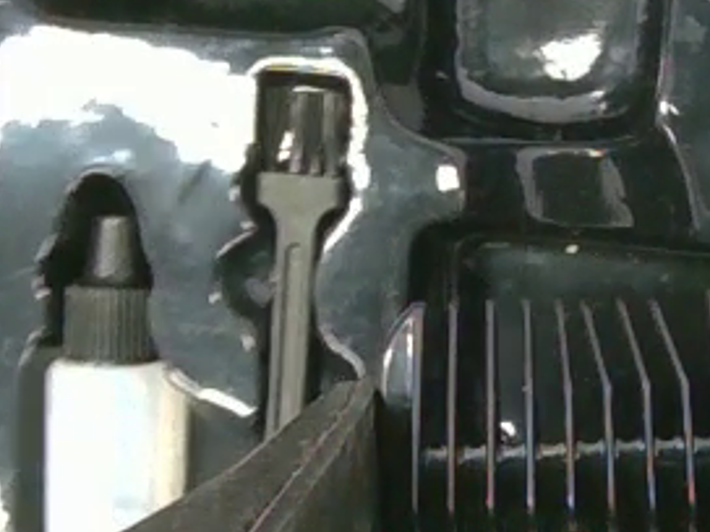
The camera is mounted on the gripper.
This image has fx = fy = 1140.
Q1. I need the actual distance from the surface at 693,382 to the surface at 489,207, not the on-screen one. Measure in mm. Don't use digits.
A1. Forty-eight millimetres.

Q2. Give the pixel coordinates of the oil bottle.
A2. 108,426

Q3. Give me the range from the camera to the surface at 327,37. Measure in mm. Don't use digits.
A3. One hundred seventy millimetres.

Q4. Can the camera see the black comb attachment right now?
A4. Yes.

